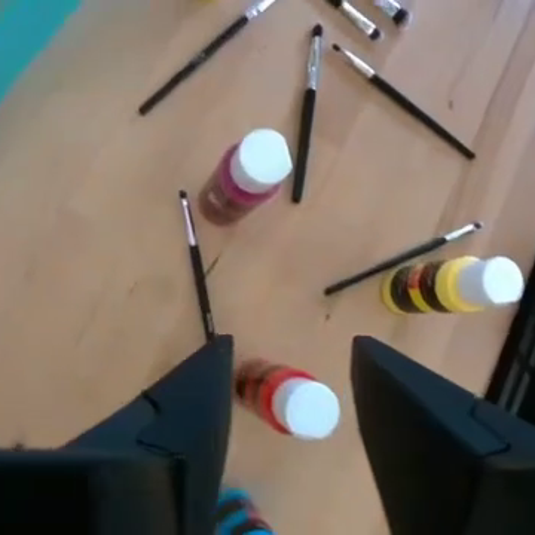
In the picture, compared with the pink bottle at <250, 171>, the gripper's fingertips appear lower.
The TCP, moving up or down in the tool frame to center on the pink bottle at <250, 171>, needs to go 23 millimeters up.
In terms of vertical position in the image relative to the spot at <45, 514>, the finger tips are further up.
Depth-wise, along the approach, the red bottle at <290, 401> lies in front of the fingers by 93 millimeters.
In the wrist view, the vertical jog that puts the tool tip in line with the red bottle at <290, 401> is 78 millimeters down.
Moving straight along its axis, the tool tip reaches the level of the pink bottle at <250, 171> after 133 millimeters.
